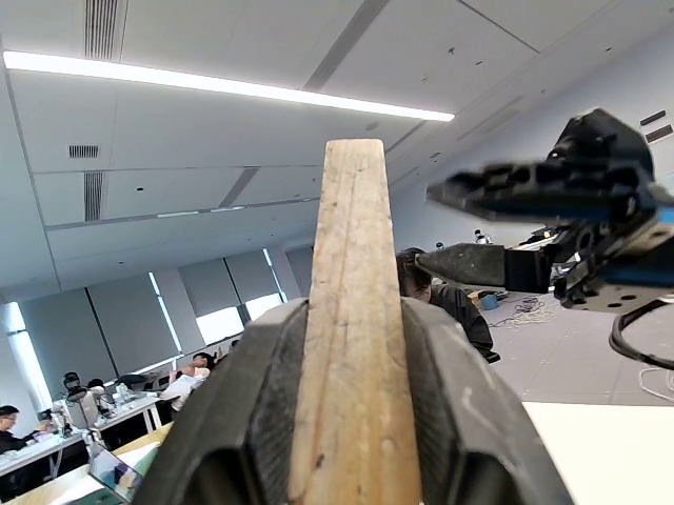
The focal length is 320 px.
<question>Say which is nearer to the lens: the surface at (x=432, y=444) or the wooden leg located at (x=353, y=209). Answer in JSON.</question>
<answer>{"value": "surface at (x=432, y=444)"}</answer>
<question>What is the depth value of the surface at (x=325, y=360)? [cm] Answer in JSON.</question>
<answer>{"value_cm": 8}</answer>
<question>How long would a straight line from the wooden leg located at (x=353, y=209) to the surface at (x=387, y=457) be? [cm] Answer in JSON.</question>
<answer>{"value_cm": 8}</answer>
